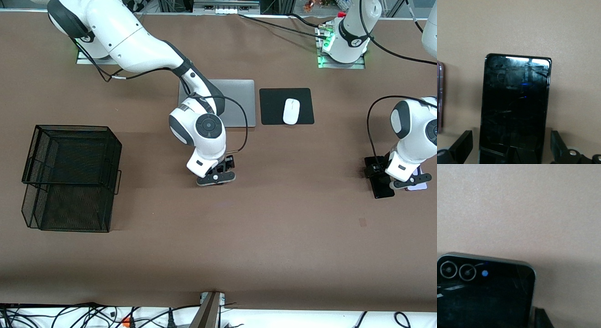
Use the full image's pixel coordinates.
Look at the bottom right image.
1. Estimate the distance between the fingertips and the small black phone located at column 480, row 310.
34 millimeters
